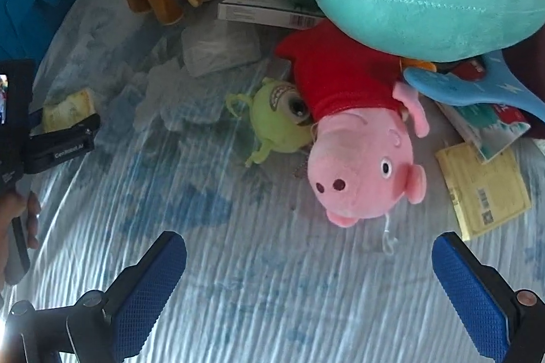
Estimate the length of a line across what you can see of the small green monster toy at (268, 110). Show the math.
Real size: about 6.4 cm
Edge pixels: (260, 86), (282, 153)
Size in the image = sqrt((282 - 260)^2 + (153 - 86)^2) = 71 px
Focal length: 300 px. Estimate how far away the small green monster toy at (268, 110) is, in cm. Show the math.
Distance = focal length * real size / size in the image = 300 * 6.4 / 71 = 27.0 cm
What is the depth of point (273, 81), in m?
0.273
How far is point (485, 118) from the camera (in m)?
0.282
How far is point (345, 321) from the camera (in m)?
0.243
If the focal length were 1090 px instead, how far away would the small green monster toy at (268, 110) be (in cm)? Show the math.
Distance = focal length * real size / size in the image = 1090 * 6.4 / 71 = 98.3 cm
